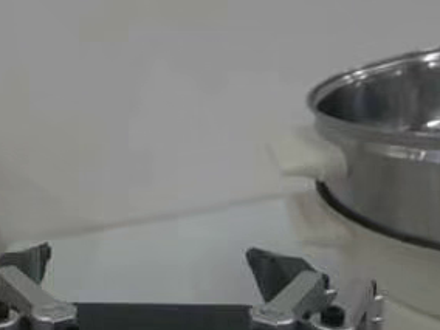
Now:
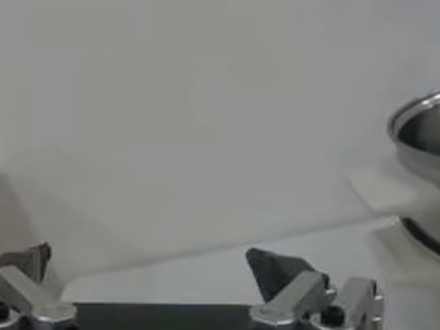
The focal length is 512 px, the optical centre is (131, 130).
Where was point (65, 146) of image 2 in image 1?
[12, 111]
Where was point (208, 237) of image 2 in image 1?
[149, 206]
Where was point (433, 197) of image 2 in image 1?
[337, 160]
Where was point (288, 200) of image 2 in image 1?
[228, 172]
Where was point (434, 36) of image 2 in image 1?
[371, 18]
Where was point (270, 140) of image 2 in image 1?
[212, 113]
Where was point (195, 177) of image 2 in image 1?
[139, 146]
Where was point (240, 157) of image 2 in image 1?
[183, 128]
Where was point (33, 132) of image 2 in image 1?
out of view
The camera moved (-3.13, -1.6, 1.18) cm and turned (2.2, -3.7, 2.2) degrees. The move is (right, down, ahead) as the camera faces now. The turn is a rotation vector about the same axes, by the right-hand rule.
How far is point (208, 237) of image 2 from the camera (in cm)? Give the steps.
In image 1: (149, 206)
Lens distortion: small
Without the rotation = (149, 206) rotated by (-2.2, 3.7, -2.2) degrees = (186, 225)
Parallax in x = 186 − 208 = -22 px
Pixels from centre = 186 − 131 = 55 px
Depth = (focal length × move right − pixels from centre × move ahead) / parallax = (512 × (-3.13) − 55 × 1.18) / (-22) = (-1602.56 − 64.9) / (-22) = -1667.46 / (-22) = 75.8 cm
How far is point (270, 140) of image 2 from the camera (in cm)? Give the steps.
In image 1: (212, 113)
Lens distortion: small
Without the rotation = (212, 113) rotated by (-2.2, 3.7, -2.2) degrees = (246, 129)
Parallax in x = 246 − 270 = -24 px
Pixels from centre = 246 − 131 = 115 px
Depth = (focal length × move right − pixels from centre × move ahead) / parallax = (512 × (-3.13) − 115 × 1.18) / (-24) = (-1602.56 − 135.7) / (-24) = -1738.26 / (-24) = 72.4 cm
